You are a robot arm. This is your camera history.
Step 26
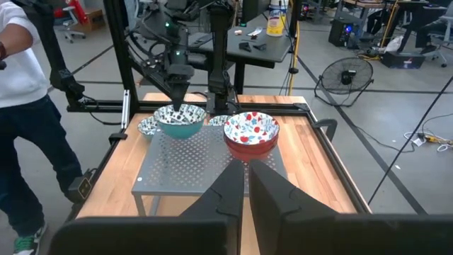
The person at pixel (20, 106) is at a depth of 0.93 m.
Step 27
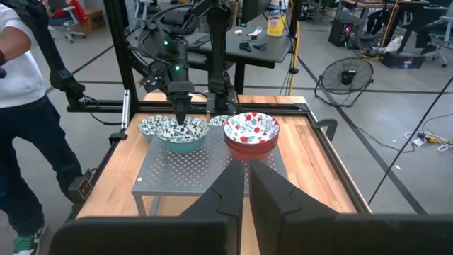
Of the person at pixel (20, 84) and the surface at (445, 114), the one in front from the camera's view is the person at pixel (20, 84).
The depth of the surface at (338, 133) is 2.34 m.
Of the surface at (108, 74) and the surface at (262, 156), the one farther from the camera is the surface at (108, 74).
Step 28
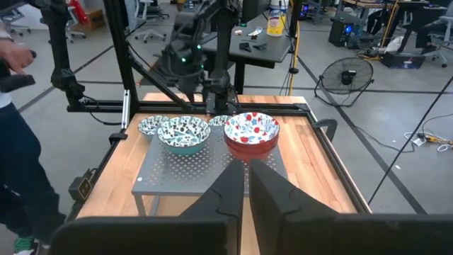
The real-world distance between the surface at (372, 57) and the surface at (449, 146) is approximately 2.54 m.
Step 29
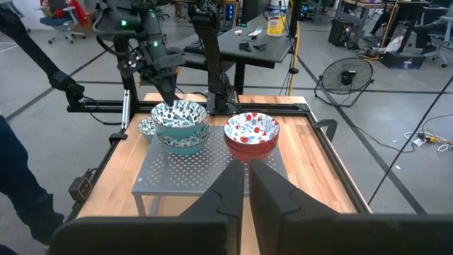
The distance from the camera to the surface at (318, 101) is 2.86 m.
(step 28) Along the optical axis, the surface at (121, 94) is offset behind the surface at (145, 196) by 2.21 m.
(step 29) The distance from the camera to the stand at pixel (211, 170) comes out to 0.50 m.
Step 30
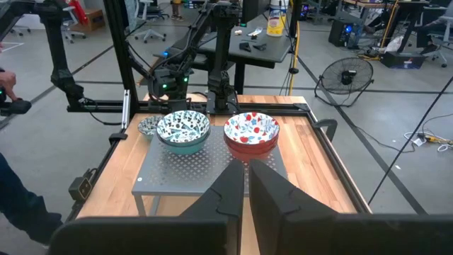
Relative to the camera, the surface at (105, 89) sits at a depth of 2.92 m.
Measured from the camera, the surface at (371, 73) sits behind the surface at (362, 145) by 0.45 m.
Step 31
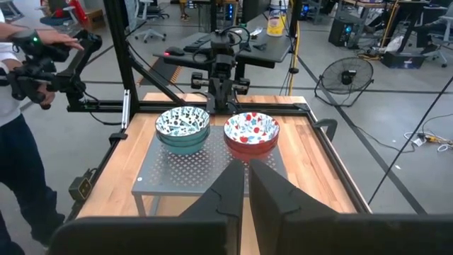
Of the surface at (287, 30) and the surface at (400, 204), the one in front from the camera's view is the surface at (287, 30).
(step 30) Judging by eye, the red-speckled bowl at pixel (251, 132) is 0.50 m from the camera.
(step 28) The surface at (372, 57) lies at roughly 4.18 m from the camera.
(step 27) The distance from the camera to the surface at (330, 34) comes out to 5.00 m.
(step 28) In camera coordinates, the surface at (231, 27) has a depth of 0.79 m.
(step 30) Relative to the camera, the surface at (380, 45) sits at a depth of 4.29 m.
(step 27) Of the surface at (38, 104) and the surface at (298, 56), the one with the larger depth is the surface at (298, 56).
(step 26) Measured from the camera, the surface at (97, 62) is 3.60 m away.
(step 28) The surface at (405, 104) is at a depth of 2.87 m.
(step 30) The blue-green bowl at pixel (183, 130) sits 0.52 m from the camera.
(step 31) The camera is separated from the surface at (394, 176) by 1.88 m.
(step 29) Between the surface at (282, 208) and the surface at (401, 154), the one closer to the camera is the surface at (282, 208).
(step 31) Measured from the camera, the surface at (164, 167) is 0.50 m away.
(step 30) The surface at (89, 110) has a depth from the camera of 0.95 m.
